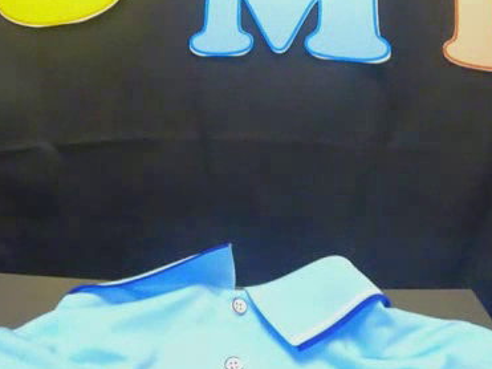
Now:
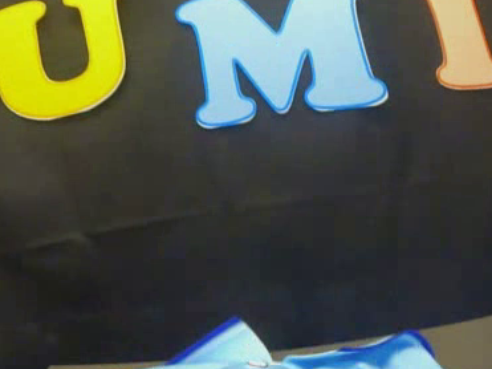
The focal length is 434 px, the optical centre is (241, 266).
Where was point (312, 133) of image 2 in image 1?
[305, 78]
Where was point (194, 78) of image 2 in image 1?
[196, 6]
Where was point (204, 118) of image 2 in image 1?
[198, 46]
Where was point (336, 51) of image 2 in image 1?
[347, 4]
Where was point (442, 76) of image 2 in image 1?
[448, 50]
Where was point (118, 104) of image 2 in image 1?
[112, 20]
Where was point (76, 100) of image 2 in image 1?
[70, 11]
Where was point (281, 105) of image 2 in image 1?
[279, 45]
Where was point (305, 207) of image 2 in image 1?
[280, 151]
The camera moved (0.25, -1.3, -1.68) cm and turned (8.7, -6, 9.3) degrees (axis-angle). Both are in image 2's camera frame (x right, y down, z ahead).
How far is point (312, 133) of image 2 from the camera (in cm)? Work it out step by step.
Match in image 1: (305, 78)
Lens distortion: too large to triangulate
Depth ≈ 77.0 cm
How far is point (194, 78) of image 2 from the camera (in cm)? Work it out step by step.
Match in image 1: (196, 6)
Lens distortion: too large to triangulate
Depth ≈ 73.3 cm
